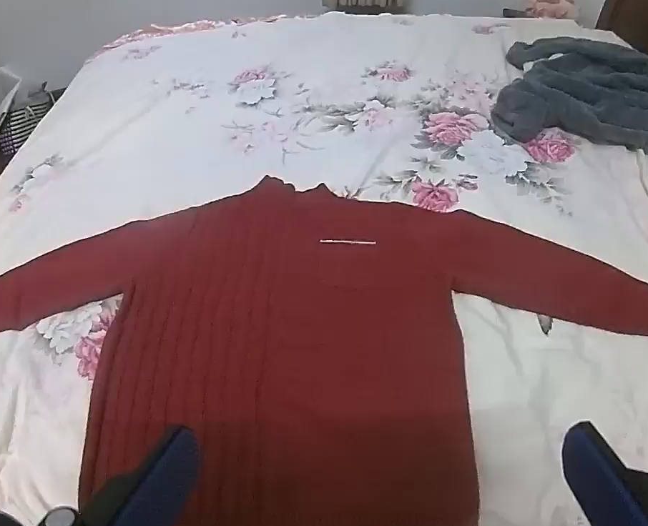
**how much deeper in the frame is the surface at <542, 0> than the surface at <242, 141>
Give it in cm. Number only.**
68

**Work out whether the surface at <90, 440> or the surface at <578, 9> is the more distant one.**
surface at <578, 9>

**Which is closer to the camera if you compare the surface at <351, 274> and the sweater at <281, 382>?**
sweater at <281, 382>

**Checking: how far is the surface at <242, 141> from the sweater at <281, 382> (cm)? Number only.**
58

